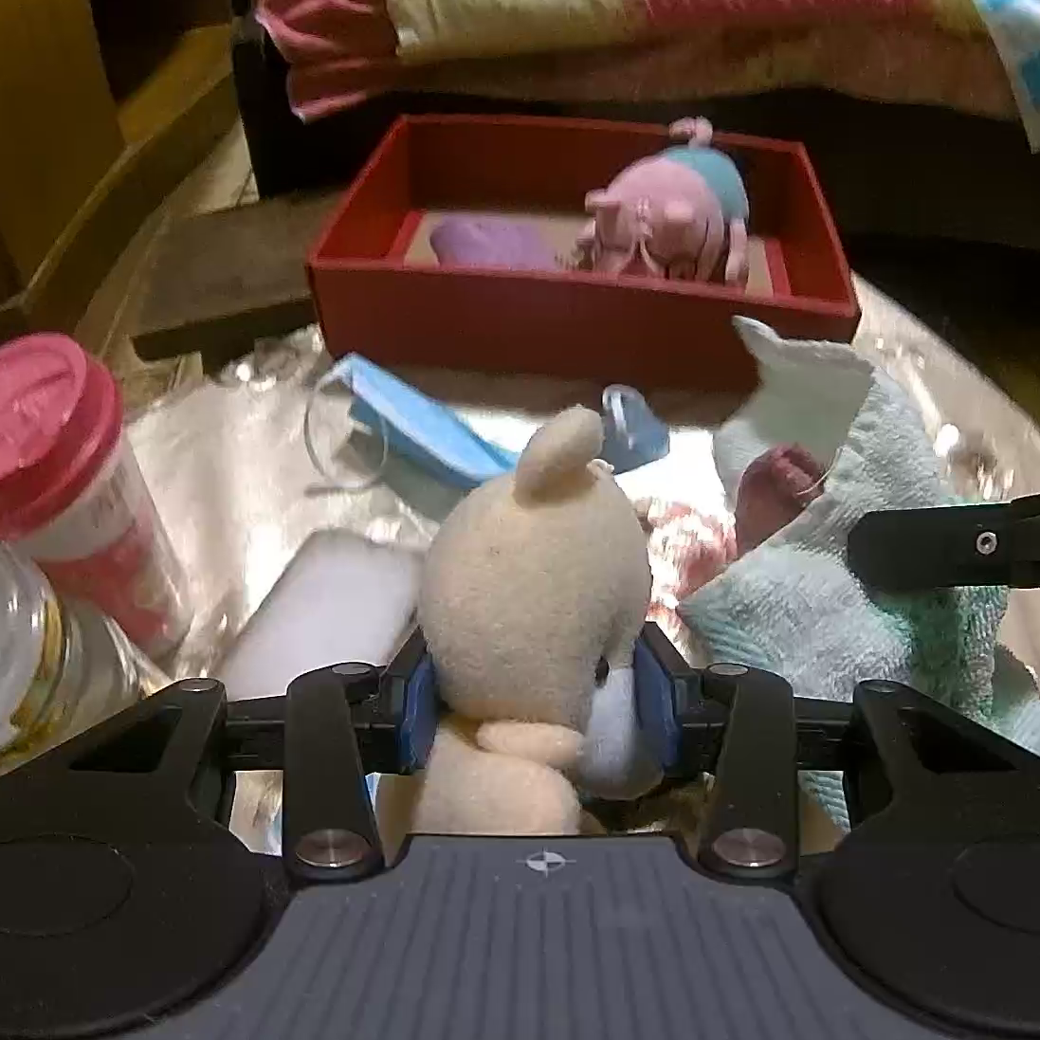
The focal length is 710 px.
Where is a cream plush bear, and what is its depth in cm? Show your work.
Position in the image: (538, 573)
Edge pixels: (419, 615), (630, 657)
Size in the image = sqrt((630 - 419)^2 + (657 - 615)^2) = 215 px
Physical size ≈ 3.9 cm
Distance from the camera = focal length * physical size / size in the image = 710 * 3.9 / 215 = 12.9 cm
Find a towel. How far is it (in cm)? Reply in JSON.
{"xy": [791, 611], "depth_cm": 16.3}
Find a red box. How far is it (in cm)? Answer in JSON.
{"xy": [574, 324], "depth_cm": 35.1}
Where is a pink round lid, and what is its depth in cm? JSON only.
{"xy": [22, 431], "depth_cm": 17.6}
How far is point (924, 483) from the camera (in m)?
0.158
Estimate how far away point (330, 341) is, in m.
0.378
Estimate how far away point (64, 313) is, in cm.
72.3
